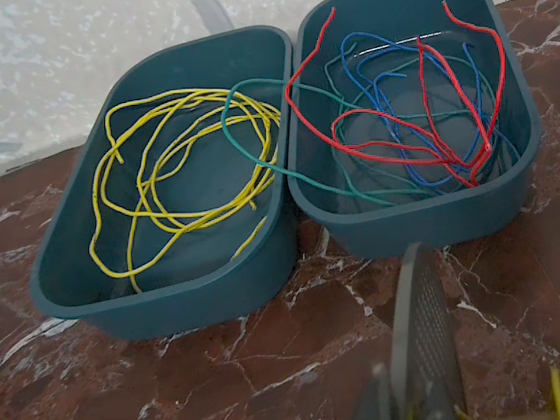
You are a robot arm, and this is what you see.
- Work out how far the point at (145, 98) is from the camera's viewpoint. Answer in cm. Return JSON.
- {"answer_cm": 48.3}
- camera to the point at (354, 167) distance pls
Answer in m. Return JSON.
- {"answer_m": 0.390}
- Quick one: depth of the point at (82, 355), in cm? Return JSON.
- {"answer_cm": 40.7}
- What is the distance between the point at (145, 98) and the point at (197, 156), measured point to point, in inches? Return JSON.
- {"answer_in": 2.7}
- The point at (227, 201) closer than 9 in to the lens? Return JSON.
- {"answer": false}
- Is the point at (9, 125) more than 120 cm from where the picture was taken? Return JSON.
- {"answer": false}
